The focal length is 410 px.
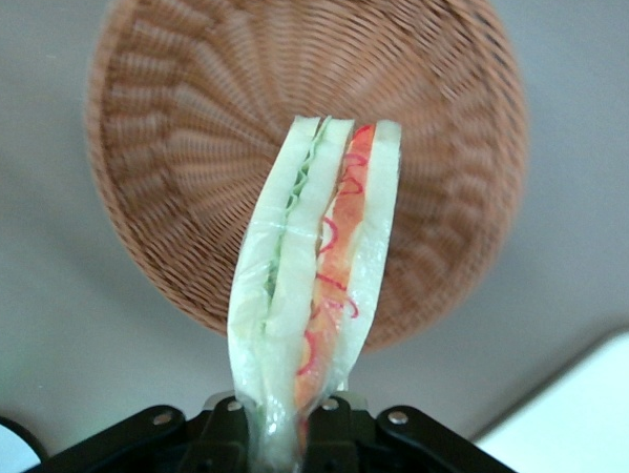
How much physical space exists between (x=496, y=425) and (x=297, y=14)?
37.3cm

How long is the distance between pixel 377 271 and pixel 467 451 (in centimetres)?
6.5

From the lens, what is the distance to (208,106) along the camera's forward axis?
309 millimetres

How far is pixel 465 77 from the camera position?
24.4cm

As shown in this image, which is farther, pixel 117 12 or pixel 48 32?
pixel 48 32

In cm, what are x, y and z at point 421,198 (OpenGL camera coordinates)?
(7.9, 2.8, -29.7)

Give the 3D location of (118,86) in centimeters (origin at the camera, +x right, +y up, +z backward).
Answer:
(-13.5, 10.3, -28.4)

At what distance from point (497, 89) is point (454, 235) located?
9.8 cm

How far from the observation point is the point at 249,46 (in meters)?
0.289

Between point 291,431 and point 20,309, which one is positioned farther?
point 20,309

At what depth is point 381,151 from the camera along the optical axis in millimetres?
170

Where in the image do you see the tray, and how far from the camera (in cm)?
[586, 415], 33.7 cm

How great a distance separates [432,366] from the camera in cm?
35.4

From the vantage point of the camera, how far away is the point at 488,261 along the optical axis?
25.6 centimetres

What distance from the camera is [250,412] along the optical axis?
0.116 metres

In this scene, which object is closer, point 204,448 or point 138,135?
point 204,448

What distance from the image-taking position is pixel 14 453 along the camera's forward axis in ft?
1.552

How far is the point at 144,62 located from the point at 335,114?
13.7 cm

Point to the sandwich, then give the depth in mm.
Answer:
[317, 262], 144 mm

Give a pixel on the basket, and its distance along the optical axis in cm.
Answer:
(196,173), 33.1 cm
